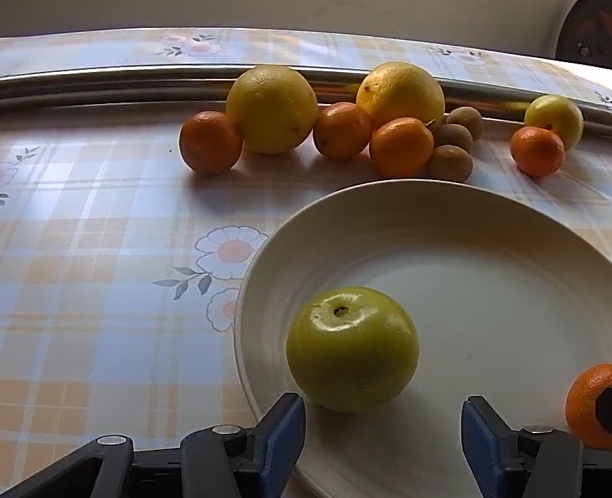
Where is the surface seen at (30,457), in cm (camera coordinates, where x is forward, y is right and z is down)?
(17.4, -11.2, 7.9)

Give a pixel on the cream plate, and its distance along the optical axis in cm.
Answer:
[530, 258], 26.5 cm

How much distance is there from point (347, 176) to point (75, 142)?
0.187m

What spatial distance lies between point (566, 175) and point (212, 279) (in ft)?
0.883

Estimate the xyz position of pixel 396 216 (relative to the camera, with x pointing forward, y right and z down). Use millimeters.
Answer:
(272, 47, -17)

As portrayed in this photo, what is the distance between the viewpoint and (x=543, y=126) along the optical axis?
1.156 feet

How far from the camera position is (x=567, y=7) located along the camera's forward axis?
1.391 meters

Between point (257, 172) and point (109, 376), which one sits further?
point (257, 172)

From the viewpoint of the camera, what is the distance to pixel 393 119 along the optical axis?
323 millimetres

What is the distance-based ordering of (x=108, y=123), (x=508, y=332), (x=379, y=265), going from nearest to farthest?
(x=508, y=332), (x=379, y=265), (x=108, y=123)

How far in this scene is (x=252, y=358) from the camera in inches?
7.53

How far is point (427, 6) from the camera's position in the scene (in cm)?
140.6

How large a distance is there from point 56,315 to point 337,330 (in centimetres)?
14.0

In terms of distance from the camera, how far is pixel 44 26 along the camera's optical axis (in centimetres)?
133.8

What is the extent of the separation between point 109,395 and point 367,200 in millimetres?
156

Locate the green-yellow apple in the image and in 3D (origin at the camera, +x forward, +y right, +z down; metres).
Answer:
(352, 349), at (0.170, 0.015, 0.033)

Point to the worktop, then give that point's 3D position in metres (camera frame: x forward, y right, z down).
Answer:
(7, 258), at (0.249, -0.162, 0.003)

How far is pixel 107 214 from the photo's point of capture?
0.915 ft

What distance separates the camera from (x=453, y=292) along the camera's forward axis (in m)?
0.253

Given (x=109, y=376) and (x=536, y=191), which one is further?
(x=536, y=191)
